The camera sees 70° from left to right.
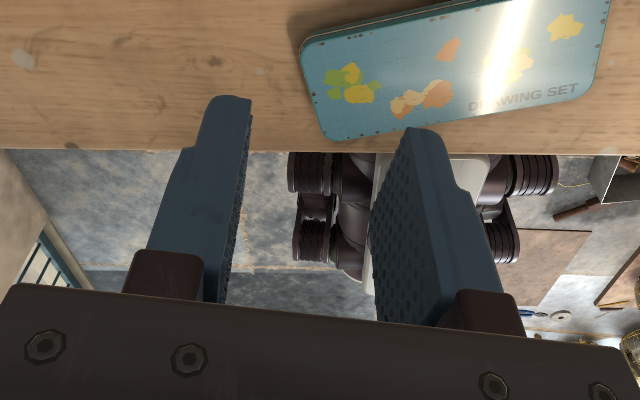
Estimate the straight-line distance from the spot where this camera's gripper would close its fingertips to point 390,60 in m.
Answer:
0.17

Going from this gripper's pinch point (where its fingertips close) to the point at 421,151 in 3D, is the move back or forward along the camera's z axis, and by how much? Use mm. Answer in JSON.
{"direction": "back", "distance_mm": 17}

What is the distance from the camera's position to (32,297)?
0.06 m

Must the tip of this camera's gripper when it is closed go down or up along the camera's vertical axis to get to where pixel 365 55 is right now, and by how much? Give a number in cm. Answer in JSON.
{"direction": "up", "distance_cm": 7.8}

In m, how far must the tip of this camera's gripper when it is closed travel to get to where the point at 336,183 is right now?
0.72

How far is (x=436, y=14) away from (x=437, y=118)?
0.240 ft

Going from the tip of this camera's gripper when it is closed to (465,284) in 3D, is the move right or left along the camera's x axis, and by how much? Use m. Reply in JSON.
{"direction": "right", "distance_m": 0.028}

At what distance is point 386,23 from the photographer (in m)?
0.27

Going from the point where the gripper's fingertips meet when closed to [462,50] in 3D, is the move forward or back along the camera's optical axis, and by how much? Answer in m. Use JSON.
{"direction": "forward", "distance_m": 0.144}

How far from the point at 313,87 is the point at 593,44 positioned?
0.556 ft

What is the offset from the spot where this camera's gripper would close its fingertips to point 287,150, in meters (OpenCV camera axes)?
(-0.025, -0.029, 0.232)

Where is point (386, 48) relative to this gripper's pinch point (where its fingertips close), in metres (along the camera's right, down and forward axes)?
(0.041, -0.081, 0.144)

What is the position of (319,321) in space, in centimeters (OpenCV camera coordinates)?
(0.0, 1.8, 6.8)

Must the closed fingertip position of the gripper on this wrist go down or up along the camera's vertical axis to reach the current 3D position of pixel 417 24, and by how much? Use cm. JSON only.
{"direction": "up", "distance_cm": 9.1}

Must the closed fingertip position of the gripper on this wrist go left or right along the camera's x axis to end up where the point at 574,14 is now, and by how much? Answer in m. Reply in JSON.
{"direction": "right", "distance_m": 0.145}

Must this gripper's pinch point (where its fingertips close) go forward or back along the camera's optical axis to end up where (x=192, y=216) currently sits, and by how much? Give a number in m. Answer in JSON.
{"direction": "back", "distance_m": 0.047}

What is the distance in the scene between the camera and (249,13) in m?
0.28

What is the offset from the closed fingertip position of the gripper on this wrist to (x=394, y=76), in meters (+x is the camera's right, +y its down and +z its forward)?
(0.048, -0.068, 0.158)

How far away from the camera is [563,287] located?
2.08 m

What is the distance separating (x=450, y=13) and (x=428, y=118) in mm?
73
